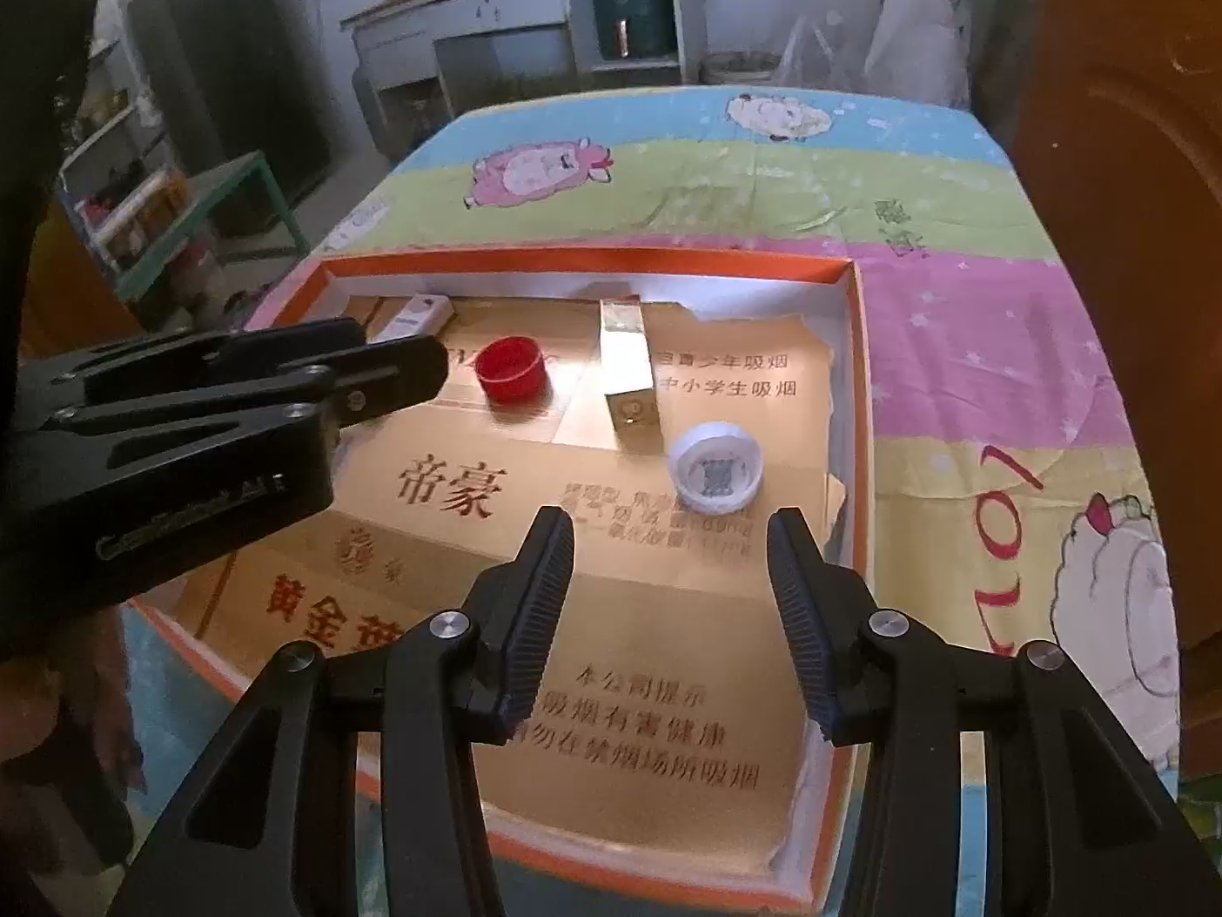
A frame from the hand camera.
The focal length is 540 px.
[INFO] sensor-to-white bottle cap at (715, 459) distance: 17.4 cm
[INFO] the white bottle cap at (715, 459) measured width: 3.0 cm
